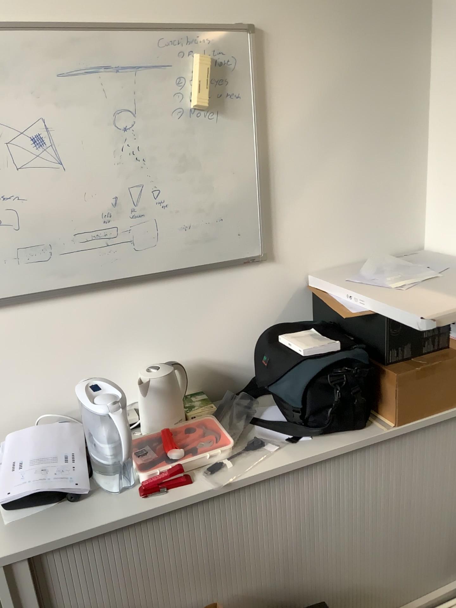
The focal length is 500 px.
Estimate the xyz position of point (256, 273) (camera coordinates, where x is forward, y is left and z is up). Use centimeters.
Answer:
(170, -10, 8)

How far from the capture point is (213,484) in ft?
4.26

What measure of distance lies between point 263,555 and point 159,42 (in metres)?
1.47

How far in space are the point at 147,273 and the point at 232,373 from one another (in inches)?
19.0

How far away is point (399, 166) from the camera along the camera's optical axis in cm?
183

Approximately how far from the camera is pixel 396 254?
1897 mm

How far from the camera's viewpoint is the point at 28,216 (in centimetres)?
136

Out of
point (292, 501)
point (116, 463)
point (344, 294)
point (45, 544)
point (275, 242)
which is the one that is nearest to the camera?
point (45, 544)

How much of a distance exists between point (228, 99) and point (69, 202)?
0.56 m

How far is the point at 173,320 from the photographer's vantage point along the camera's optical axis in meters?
1.62

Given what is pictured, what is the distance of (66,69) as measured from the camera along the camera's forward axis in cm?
131

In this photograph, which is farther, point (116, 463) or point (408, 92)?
point (408, 92)

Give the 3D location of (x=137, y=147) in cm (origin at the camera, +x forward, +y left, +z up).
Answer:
(143, 25, 43)

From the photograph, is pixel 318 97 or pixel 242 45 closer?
pixel 242 45

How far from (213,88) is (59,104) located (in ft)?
1.44

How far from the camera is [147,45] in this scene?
1374 millimetres

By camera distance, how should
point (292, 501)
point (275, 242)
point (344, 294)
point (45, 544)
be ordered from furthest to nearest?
point (275, 242) > point (344, 294) > point (292, 501) > point (45, 544)

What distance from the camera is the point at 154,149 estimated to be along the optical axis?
4.75 ft

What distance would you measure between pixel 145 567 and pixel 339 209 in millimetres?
1265

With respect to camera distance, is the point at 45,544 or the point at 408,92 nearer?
the point at 45,544

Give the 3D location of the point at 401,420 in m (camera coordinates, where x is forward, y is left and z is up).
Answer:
(1.51, -0.52, -0.37)

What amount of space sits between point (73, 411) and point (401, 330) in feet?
3.36

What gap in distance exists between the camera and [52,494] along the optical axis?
1.29 m
